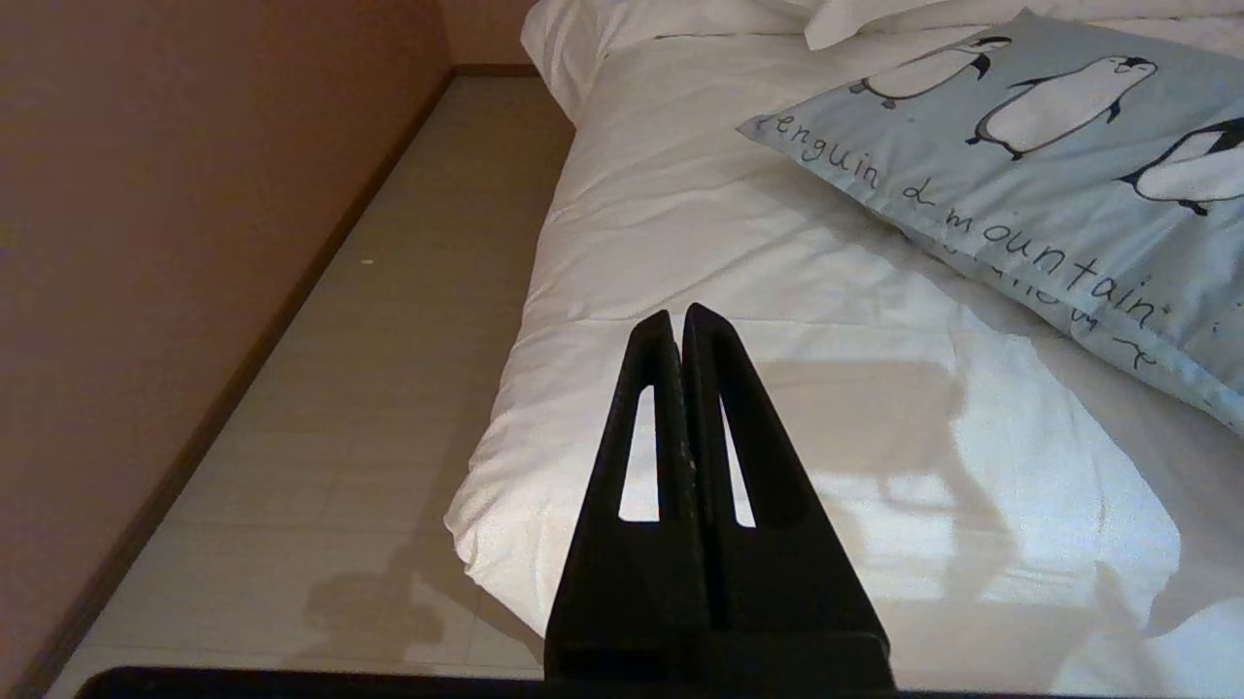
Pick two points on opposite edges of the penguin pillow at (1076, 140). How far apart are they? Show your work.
True size ≈ 23.2 cm
Endpoints: (989, 285), (1140, 37)
Size in the image = √((1140 - 989)² + (285 - 37)²) = 290 px
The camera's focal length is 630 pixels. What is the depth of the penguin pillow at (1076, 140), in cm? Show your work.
Depth = focal length × true size / size in the image = 630 × 23.2 / 290 = 50.4 cm
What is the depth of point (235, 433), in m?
1.20
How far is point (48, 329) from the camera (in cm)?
86.5
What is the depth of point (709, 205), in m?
0.64
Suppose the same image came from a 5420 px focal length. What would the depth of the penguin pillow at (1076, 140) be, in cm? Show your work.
Depth = focal length × true size / size in the image = 5420 × 23.2 / 290 = 433.6 cm
